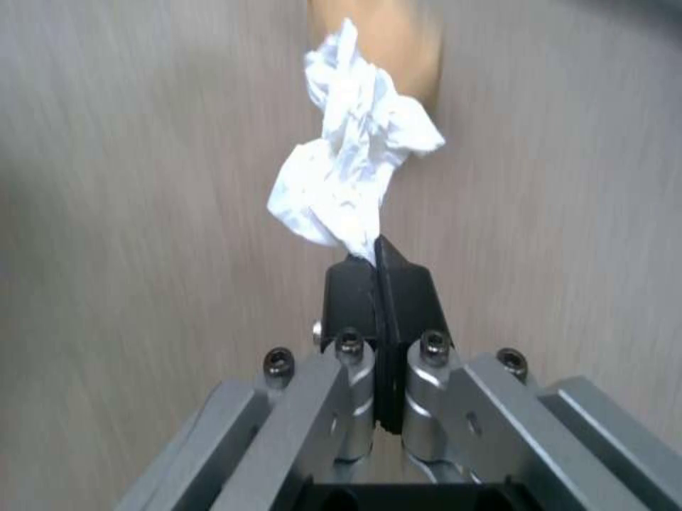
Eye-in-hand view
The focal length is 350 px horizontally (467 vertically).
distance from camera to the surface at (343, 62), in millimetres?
147
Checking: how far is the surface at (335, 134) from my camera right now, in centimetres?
14.4
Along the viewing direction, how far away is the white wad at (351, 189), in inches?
5.7
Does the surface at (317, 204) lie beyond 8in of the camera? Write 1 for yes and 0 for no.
0
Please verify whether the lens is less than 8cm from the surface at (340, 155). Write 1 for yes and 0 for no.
0
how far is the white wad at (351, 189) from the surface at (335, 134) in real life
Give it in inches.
0.7
